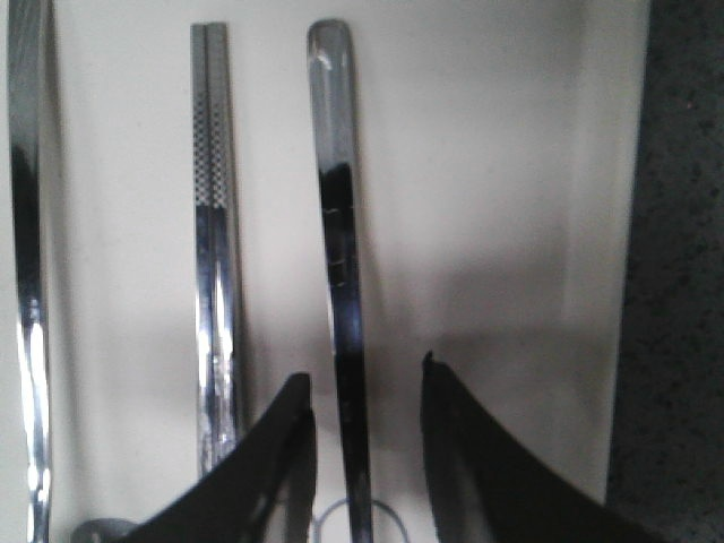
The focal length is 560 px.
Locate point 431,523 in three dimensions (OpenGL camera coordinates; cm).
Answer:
(1.7, -6.3, -13.3)

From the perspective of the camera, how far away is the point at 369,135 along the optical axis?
0.125m

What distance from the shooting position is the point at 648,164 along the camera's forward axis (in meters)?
0.119

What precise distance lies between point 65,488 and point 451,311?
11.0 cm

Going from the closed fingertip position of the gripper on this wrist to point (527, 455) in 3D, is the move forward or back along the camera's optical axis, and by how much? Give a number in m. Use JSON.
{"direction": "back", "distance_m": 0.037}

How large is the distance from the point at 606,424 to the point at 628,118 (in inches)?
2.61

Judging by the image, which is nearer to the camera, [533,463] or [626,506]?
[533,463]

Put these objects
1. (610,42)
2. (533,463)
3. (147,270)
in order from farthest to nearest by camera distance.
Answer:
1. (147,270)
2. (610,42)
3. (533,463)

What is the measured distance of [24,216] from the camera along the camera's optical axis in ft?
0.449

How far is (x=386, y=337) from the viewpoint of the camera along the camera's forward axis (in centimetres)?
13.0

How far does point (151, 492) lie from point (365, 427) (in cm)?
5.9

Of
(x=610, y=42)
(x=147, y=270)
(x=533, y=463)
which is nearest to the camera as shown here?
(x=533, y=463)

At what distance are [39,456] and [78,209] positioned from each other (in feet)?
0.214

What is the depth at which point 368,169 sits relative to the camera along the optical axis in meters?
0.126

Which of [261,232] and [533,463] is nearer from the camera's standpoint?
[533,463]

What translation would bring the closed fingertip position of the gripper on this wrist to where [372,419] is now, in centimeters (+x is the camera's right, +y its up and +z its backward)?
(0.0, -0.6, -1.6)

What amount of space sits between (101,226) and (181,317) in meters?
0.030

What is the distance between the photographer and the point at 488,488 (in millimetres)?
71

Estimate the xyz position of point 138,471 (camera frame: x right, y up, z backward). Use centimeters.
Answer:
(-5.6, -5.4, -14.3)

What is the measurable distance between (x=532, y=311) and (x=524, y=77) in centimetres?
5.1

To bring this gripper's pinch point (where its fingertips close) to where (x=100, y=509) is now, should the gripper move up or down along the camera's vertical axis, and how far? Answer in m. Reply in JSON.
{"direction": "down", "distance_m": 0.033}

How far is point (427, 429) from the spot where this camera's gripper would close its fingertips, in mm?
14

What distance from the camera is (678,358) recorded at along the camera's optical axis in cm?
12.2

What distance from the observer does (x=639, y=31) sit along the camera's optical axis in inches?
4.54

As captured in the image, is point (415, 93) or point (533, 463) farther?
point (415, 93)

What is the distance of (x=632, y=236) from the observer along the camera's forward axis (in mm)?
121

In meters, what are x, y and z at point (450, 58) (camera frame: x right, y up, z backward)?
(0.020, 0.043, -0.121)
